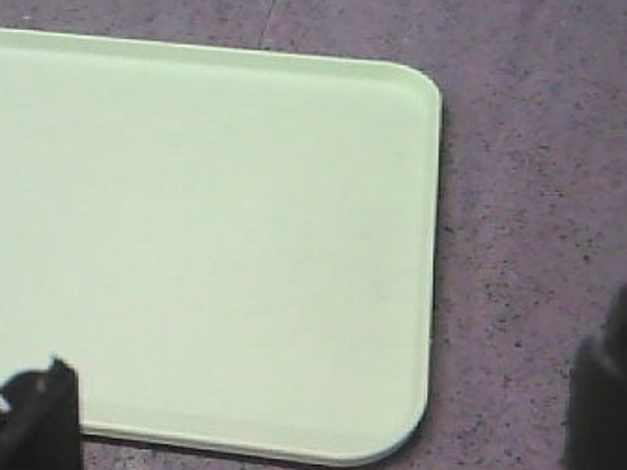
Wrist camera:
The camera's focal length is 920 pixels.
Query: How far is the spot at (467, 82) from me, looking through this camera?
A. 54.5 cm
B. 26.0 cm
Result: A
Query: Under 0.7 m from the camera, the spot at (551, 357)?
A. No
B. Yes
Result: B
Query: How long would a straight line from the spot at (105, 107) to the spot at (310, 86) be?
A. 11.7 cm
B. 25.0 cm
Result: A
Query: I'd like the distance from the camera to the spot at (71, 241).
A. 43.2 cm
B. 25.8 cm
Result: A
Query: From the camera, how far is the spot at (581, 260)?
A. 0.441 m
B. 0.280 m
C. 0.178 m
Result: A
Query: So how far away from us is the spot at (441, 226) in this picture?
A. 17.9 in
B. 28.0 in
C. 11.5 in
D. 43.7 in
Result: A
